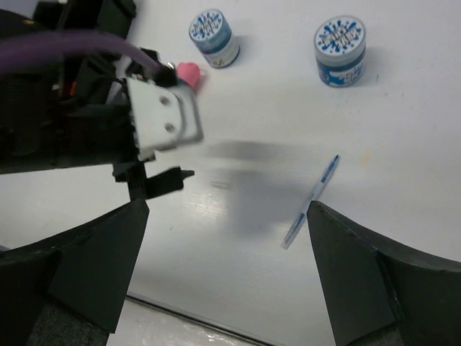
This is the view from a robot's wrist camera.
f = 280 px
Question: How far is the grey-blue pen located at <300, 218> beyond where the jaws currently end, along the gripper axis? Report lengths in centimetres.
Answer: Approximately 11.5 centimetres.

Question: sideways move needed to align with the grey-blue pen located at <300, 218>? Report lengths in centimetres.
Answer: My estimate is 9.0 centimetres right.

